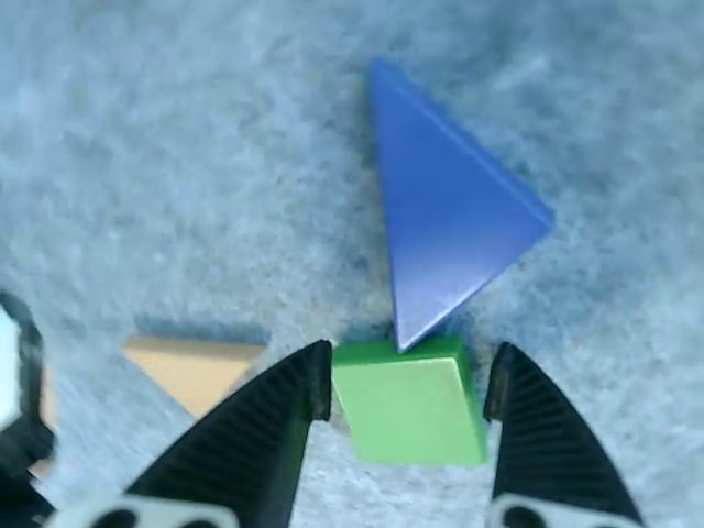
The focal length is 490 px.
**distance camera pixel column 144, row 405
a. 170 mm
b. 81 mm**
a

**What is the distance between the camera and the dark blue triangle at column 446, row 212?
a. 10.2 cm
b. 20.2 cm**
a

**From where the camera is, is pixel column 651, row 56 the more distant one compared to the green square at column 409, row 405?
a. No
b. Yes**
a

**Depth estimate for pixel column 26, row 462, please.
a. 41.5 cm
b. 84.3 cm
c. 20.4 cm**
c

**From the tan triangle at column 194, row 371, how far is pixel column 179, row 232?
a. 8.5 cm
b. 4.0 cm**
b

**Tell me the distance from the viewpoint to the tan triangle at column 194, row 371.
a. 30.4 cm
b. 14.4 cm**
b

